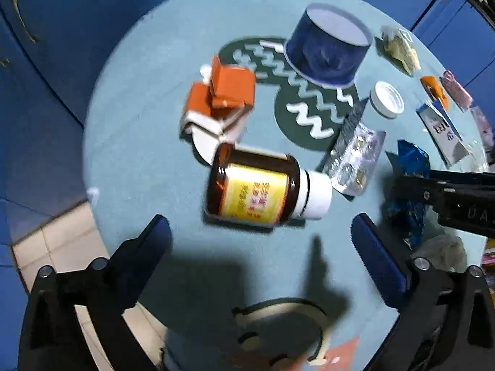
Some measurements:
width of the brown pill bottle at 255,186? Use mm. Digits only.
41
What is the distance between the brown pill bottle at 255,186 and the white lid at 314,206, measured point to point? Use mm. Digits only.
39
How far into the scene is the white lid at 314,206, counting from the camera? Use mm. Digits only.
126
